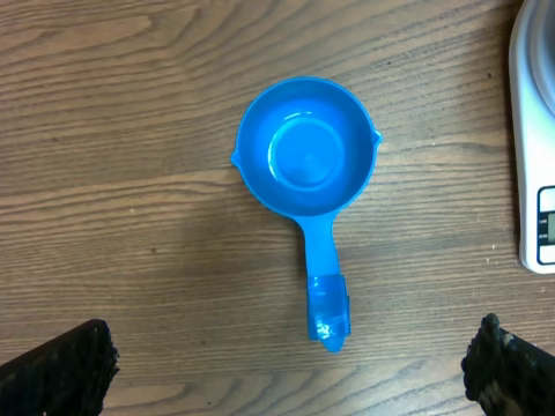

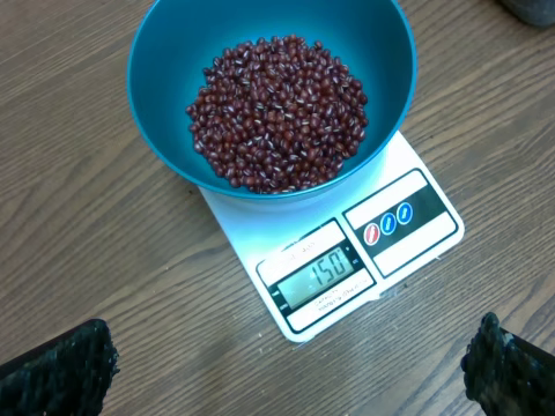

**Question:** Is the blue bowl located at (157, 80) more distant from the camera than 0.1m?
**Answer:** yes

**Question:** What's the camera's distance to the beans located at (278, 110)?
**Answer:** 0.255m

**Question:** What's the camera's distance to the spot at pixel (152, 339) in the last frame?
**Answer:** 0.279m

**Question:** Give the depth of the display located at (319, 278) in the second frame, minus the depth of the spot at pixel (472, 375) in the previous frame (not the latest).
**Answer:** 0.169m

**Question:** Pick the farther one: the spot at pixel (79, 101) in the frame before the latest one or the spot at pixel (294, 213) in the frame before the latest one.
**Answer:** the spot at pixel (79, 101) in the frame before the latest one

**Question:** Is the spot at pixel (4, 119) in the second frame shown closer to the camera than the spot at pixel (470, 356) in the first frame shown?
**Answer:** no

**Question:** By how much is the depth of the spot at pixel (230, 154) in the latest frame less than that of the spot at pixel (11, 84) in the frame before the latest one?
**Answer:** 0.041m

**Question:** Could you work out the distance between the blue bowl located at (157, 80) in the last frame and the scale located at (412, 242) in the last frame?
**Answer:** 0.205m

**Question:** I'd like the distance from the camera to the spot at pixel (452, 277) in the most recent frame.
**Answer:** 0.270m

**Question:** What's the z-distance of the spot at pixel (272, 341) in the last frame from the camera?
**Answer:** 0.270m

